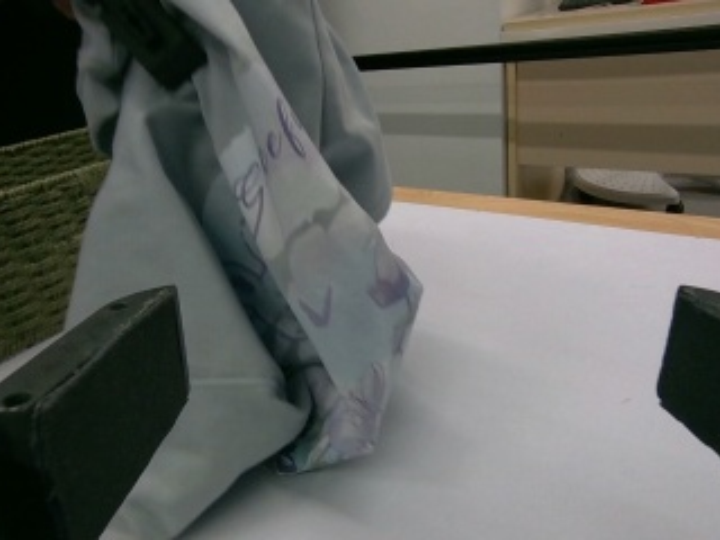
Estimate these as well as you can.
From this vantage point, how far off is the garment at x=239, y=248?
22.4cm.
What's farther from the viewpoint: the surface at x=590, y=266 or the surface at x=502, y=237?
The surface at x=502, y=237.
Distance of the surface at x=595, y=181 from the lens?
193.3cm.
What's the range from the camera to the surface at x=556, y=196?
205.4cm.
